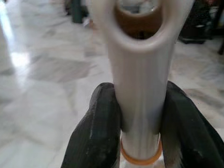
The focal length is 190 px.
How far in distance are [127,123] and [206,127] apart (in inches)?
1.33

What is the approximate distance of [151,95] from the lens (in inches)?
2.79

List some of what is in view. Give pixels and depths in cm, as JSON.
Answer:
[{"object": "broom handle", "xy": [139, 86], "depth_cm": 6.8}]

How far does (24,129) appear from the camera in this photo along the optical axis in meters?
0.965

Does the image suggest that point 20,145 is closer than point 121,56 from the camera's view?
No

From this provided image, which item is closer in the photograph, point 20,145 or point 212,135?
point 212,135

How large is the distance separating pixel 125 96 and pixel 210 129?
3.2 centimetres

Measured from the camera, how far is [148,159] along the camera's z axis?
0.351ft

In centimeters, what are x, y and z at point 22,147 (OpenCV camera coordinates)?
(-39.9, 28.6, 89.7)

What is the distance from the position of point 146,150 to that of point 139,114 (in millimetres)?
32

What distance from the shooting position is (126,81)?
0.068 m

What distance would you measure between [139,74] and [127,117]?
0.025m

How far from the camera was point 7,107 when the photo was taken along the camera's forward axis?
1076mm

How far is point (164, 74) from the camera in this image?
0.223 feet

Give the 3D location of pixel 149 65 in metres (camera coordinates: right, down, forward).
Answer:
(0.012, -0.006, 0.061)

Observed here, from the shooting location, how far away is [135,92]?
0.070 metres

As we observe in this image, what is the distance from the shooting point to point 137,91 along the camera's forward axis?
69mm
